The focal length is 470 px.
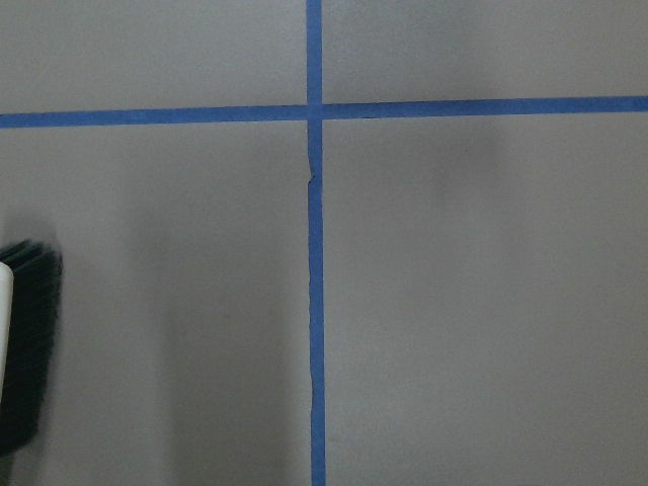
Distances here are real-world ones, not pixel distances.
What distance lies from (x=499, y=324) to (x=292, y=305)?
141mm

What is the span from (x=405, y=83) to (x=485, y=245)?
0.392 feet

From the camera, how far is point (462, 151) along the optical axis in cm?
30.8

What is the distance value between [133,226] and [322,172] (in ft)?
0.448

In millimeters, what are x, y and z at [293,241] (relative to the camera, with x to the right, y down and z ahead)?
(-22, 0, 319)

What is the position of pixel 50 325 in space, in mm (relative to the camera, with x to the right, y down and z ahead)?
(-196, 60, 334)

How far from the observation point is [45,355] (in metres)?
0.335

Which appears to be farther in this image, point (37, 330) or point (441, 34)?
point (37, 330)

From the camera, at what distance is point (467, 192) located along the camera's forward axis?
31.0cm

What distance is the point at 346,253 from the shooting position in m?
0.318

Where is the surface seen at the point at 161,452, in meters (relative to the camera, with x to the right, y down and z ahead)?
(-0.117, 0.151, 0.335)

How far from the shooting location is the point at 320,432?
1.073 ft

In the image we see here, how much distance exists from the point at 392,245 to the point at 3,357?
25.3 centimetres

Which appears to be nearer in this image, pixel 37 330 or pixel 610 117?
pixel 610 117

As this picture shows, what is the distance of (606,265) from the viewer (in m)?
0.308

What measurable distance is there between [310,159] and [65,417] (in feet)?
0.840

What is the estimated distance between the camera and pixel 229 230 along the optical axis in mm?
321

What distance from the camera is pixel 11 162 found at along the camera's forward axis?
12.88 inches

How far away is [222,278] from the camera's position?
32.4 cm

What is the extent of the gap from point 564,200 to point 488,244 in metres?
0.056
